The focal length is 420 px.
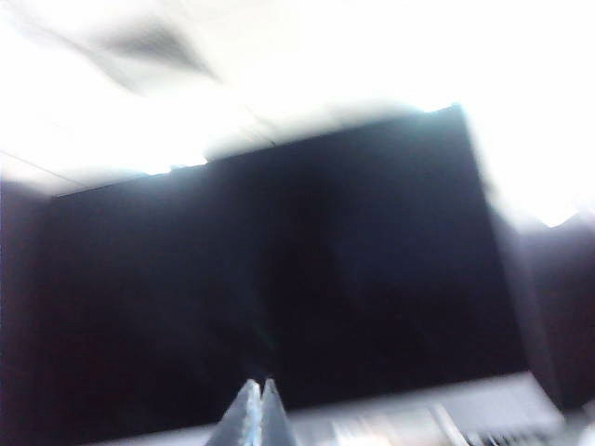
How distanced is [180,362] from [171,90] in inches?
13.66

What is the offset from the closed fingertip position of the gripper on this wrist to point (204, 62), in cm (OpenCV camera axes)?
(-8.5, -19.0, 31.3)

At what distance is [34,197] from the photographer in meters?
0.616

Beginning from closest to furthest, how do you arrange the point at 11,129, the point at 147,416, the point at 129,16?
the point at 129,16 → the point at 11,129 → the point at 147,416

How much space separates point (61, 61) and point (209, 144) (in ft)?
0.651

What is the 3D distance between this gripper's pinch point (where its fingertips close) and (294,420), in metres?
0.498

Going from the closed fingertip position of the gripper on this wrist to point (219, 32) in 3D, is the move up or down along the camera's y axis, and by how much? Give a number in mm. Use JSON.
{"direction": "up", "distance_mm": 204}

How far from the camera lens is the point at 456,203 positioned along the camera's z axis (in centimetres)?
55.5

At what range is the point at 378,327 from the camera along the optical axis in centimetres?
54.5

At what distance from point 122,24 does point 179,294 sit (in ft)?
1.140

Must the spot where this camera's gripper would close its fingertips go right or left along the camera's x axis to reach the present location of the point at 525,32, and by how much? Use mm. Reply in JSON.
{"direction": "right", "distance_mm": 212}

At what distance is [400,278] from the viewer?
0.552 m

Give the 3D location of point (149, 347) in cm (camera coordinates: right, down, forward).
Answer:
(-20.7, 17.0, 57.1)

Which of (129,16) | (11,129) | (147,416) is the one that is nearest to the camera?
(129,16)

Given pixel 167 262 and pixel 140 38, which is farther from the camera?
pixel 167 262

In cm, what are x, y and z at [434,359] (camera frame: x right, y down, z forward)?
(16.5, 17.2, 53.1)

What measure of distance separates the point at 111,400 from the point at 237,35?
1.584 feet

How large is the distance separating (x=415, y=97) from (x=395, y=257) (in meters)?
0.203

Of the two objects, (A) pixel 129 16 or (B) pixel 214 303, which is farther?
(B) pixel 214 303

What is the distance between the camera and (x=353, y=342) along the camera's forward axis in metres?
0.545

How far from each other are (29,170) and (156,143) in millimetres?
177

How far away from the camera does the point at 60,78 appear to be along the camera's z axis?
1.328ft

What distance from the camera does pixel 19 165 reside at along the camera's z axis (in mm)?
540

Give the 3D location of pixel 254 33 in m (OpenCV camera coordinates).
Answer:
(-0.044, -0.169, 0.381)

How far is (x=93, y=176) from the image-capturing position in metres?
0.603

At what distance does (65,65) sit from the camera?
15.33 inches

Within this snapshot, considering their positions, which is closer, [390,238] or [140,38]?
[140,38]
